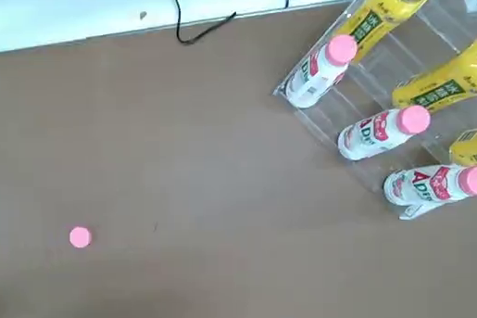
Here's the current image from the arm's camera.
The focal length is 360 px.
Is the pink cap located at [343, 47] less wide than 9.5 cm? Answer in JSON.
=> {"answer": true}
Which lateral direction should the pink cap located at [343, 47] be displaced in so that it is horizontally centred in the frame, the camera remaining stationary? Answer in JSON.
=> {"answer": "left"}
